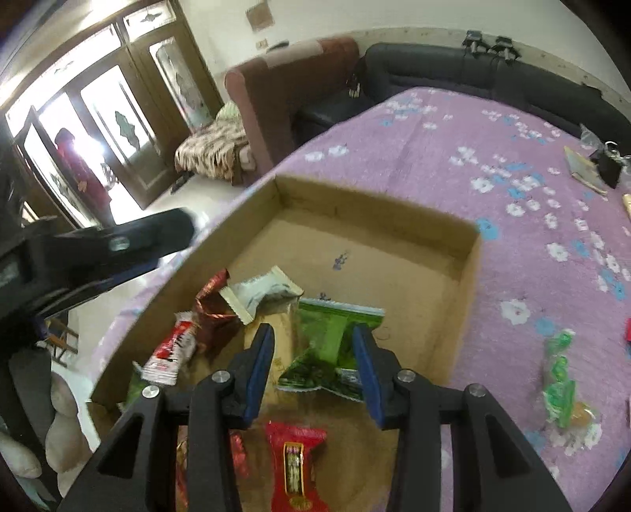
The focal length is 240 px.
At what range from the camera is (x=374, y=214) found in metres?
0.199

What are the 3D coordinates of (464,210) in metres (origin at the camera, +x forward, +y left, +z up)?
(0.204, -0.149, 0.056)

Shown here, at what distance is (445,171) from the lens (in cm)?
24.2

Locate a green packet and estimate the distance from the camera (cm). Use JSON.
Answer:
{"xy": [331, 335], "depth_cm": 12.9}

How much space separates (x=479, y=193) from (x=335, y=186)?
16.2 centimetres

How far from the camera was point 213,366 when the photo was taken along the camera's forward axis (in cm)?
16.4

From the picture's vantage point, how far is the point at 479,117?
1.060 feet

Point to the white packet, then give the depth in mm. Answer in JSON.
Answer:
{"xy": [265, 289], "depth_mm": 166}

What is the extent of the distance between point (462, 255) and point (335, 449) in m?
0.167

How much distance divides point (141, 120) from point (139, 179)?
71.4 centimetres

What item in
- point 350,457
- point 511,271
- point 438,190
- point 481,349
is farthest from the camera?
point 438,190

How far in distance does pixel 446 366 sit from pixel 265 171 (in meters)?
1.479

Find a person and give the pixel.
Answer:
[74,158]

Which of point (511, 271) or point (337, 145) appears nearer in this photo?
point (511, 271)

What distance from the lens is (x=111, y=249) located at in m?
0.064

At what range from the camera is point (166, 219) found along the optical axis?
8.6cm

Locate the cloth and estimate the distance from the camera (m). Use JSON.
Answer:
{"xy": [512, 196], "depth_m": 0.196}

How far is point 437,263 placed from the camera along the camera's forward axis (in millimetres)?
177

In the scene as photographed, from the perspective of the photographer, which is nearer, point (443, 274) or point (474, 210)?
point (443, 274)

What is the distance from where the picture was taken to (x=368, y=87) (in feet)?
3.843

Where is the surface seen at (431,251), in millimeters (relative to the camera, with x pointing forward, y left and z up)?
(183, -96, 13)

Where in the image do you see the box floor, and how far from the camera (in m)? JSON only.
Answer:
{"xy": [375, 275], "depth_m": 0.183}
